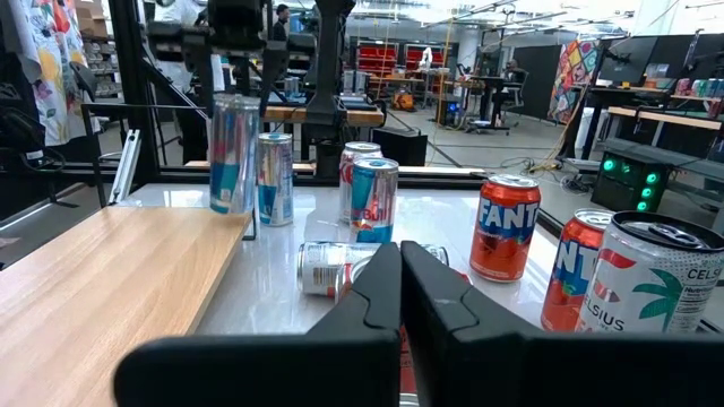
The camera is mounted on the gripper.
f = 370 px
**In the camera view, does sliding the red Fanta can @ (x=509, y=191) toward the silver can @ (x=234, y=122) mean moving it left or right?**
left

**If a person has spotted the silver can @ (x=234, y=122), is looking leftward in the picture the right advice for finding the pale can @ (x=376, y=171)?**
no

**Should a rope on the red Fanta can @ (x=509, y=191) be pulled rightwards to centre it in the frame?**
no

